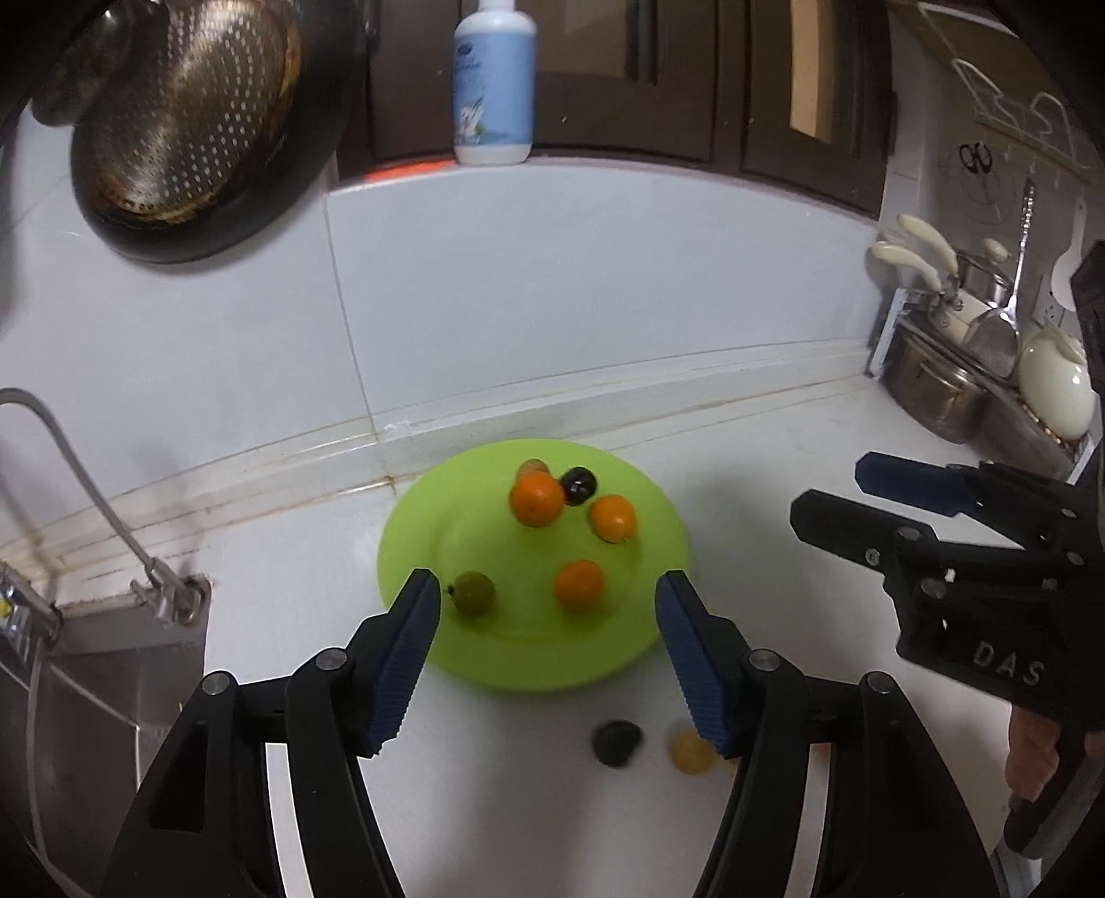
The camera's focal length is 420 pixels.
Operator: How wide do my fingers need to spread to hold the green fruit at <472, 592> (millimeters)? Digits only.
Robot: 30
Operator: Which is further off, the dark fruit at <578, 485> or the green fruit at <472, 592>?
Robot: dark fruit
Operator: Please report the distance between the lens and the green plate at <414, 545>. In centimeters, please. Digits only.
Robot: 29.1
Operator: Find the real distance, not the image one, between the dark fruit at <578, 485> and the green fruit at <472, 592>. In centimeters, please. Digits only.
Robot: 11.7
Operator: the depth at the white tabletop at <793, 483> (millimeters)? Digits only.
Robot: 360
